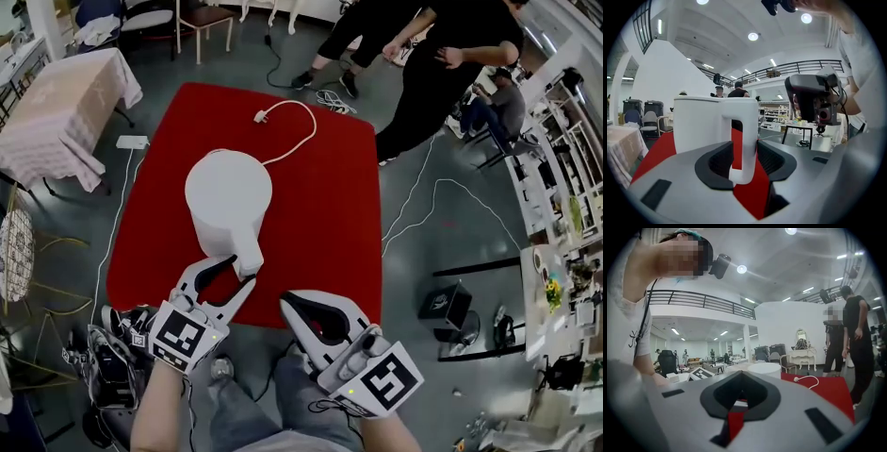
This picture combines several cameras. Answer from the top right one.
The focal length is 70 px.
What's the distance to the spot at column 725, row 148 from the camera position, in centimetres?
8.2 centimetres.
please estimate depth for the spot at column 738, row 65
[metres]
4.379 metres.
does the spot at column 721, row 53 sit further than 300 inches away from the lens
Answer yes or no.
No.
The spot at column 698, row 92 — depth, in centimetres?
216.7 centimetres.
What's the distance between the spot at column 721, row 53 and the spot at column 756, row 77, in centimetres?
298.5 centimetres.
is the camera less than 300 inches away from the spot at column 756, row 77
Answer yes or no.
Yes.
